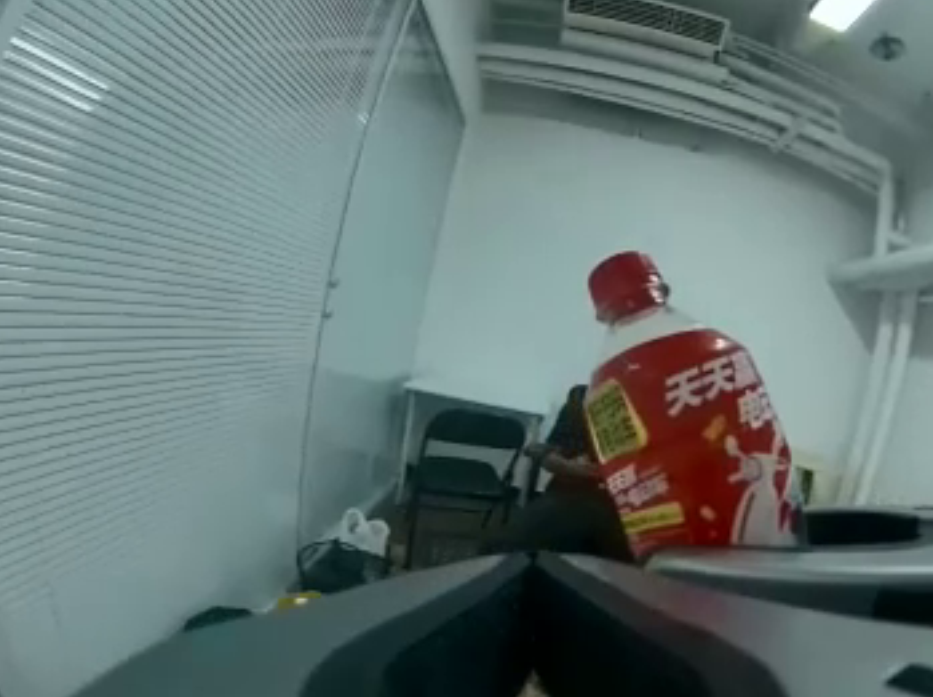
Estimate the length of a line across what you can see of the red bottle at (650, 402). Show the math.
Physical size ≈ 6.0 cm
Edges: (585, 408), (768, 393)
Size in the image = sqrt((768 - 585)^2 + (408 - 393)^2) = 184 px
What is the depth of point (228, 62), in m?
0.569
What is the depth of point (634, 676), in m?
0.063
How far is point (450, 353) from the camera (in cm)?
223.8
